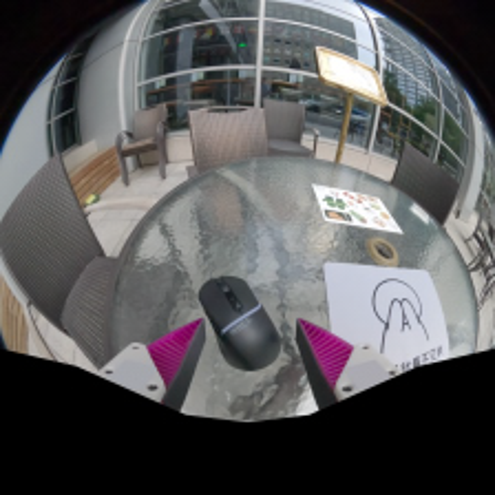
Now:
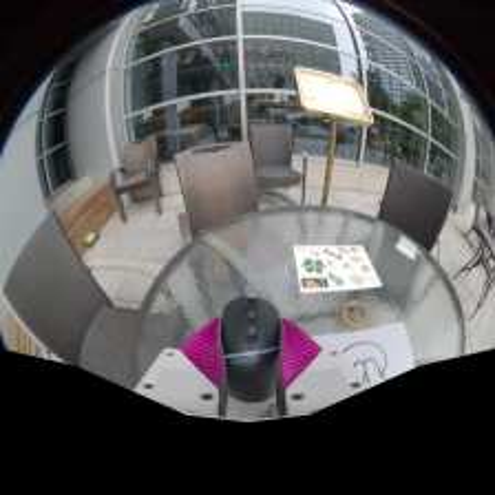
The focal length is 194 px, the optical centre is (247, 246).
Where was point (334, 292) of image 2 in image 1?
[359, 227]
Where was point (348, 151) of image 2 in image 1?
[357, 141]
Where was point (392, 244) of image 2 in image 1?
[406, 206]
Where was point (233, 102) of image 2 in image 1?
[248, 78]
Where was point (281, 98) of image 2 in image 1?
[297, 78]
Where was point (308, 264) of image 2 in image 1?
[329, 200]
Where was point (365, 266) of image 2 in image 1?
[385, 214]
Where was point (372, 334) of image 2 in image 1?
[402, 274]
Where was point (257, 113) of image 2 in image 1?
[270, 93]
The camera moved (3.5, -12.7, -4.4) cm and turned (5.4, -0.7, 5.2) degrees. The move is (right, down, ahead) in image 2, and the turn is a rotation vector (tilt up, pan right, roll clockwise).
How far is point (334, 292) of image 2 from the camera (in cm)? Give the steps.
Same point in image 1: (359, 227)
Lens distortion: too large to triangulate
Depth ~ 38.7 cm
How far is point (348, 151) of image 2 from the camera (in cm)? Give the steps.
Same point in image 1: (357, 141)
Lens distortion: too large to triangulate
Depth ~ 250.2 cm
